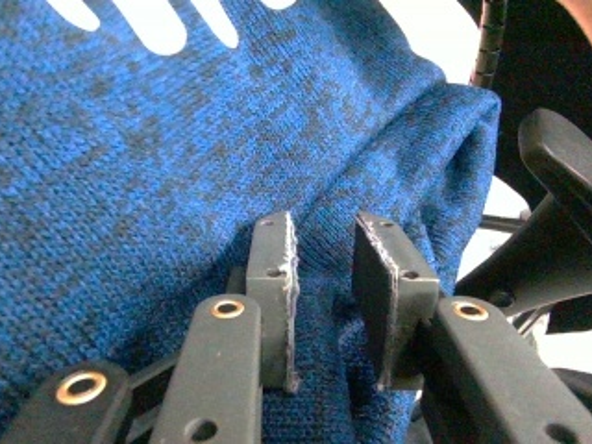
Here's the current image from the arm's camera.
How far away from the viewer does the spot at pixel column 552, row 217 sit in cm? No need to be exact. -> Maybe 34cm.
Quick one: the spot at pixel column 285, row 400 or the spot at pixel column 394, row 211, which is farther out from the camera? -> The spot at pixel column 394, row 211, by depth.
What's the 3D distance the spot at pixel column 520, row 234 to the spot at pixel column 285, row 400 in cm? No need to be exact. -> About 35cm apart.
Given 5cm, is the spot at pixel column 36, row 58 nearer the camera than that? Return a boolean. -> false
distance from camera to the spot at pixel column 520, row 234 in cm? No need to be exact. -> Roughly 37cm from the viewpoint.
